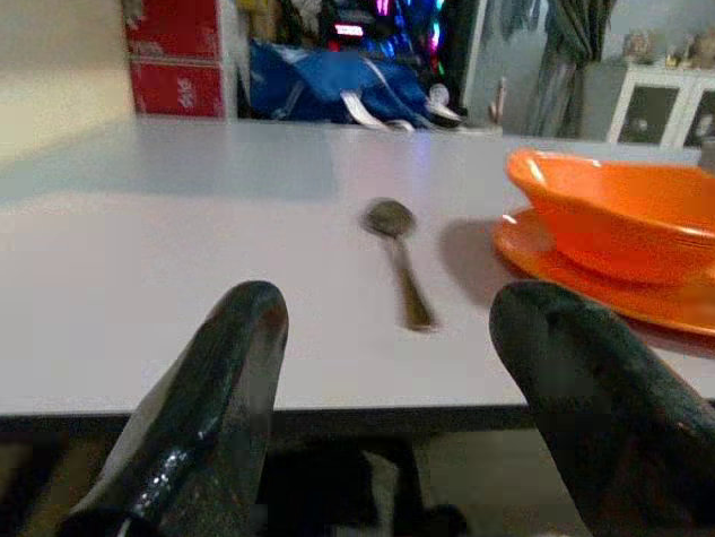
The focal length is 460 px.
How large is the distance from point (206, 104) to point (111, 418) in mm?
751

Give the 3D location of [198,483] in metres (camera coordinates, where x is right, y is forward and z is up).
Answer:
(-0.019, 0.055, -0.026)

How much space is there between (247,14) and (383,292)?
1006 millimetres

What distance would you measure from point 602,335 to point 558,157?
0.363 meters

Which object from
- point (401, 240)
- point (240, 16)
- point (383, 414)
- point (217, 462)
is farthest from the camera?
point (240, 16)

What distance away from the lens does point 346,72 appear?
906 mm

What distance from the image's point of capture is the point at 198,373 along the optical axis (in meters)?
0.065

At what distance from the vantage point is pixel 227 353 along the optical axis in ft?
0.224

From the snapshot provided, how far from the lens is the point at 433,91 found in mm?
1115

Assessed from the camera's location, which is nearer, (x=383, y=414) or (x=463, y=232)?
(x=383, y=414)

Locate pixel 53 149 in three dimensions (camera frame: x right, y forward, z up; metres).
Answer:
(-0.353, 0.531, 0.138)

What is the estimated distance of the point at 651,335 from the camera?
254 mm

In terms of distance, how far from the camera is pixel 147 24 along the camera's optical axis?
2.486 feet

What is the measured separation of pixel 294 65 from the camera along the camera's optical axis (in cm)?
88.0

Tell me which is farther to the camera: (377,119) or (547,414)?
(377,119)

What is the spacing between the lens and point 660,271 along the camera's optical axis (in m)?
0.269

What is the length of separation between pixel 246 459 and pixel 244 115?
964 millimetres

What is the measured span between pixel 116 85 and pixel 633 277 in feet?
2.558

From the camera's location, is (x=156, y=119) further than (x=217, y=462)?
Yes

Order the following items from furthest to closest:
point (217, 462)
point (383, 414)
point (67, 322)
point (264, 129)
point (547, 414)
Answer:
point (264, 129)
point (67, 322)
point (383, 414)
point (547, 414)
point (217, 462)

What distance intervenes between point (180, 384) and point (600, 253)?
0.277 metres

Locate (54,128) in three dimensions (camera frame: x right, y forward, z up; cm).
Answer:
(-36.6, 55.3, 17.0)

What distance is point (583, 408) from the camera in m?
0.072
